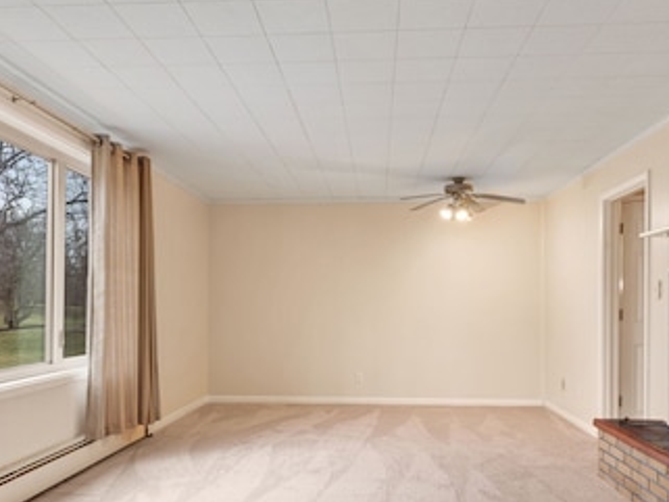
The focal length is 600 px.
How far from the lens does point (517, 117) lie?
425cm

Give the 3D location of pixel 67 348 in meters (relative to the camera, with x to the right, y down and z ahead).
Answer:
(-2.01, 0.75, 4.50)

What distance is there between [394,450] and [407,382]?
7.76ft

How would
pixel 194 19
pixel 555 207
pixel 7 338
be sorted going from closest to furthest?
1. pixel 194 19
2. pixel 7 338
3. pixel 555 207

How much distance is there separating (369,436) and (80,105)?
142 inches

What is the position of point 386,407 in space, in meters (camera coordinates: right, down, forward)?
(0.61, 1.85, 6.95)

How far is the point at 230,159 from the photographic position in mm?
5474

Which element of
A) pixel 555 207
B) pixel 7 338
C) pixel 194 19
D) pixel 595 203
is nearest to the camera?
pixel 194 19

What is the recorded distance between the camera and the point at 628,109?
4095 millimetres

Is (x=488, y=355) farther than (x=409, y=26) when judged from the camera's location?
Yes

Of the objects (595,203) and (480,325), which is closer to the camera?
(595,203)

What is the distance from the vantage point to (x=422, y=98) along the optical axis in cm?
388

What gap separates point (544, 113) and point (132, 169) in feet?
10.5

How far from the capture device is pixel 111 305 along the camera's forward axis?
4.56 m

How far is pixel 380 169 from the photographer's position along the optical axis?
584 centimetres

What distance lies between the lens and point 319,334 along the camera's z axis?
7.35 metres

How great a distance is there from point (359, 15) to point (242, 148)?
2481mm

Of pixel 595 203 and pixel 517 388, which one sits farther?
pixel 517 388

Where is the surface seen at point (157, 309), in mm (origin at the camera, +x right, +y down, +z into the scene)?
(-1697, 575, 5759)

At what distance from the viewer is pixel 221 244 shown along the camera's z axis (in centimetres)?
757

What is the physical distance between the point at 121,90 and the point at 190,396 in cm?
399

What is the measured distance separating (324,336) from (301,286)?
0.68m

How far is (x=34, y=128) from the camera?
157 inches
